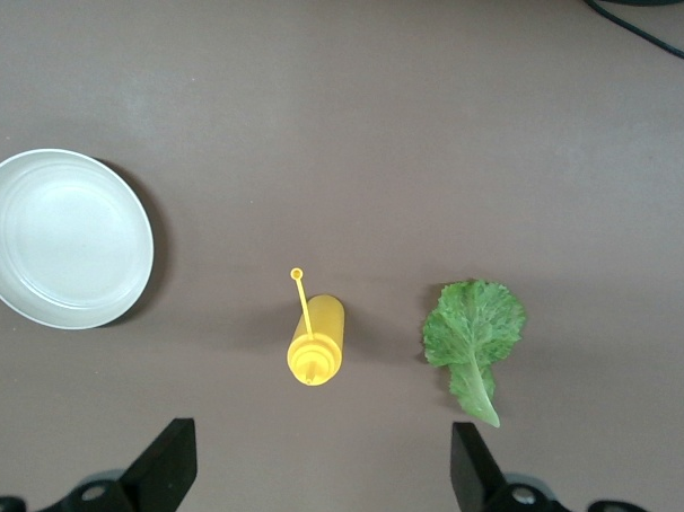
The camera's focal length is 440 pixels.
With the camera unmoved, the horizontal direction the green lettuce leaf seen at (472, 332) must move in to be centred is left.
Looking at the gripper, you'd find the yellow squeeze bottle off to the left in this shot.
